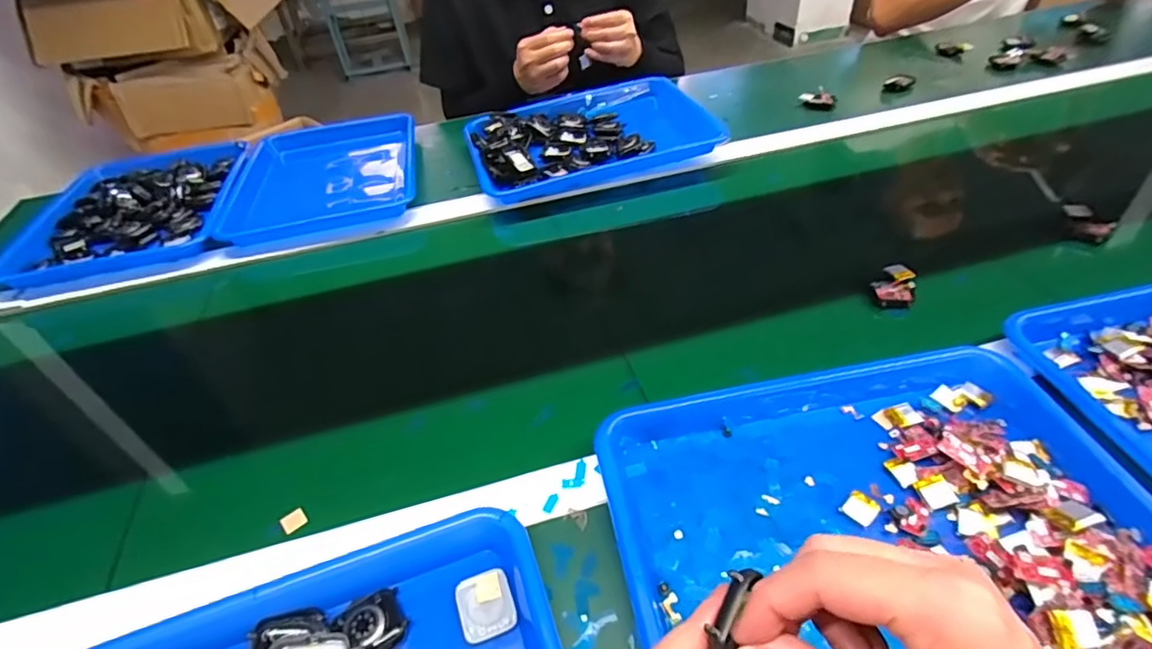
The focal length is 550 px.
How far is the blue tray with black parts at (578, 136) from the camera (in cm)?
81.2
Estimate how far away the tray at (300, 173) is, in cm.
82.0
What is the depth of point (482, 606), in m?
0.345
